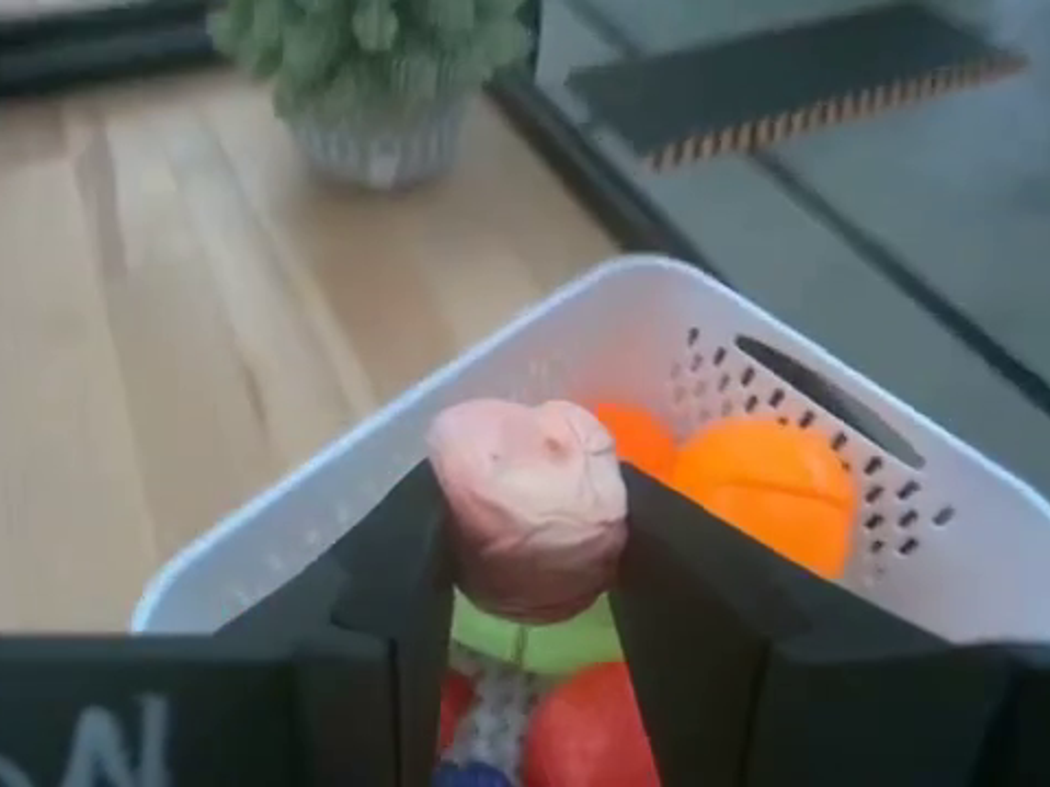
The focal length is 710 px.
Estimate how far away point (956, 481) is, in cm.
19.6
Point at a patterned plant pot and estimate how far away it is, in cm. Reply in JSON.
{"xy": [382, 154], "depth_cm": 34.9}
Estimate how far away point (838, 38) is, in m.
2.308
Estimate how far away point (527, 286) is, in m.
0.346
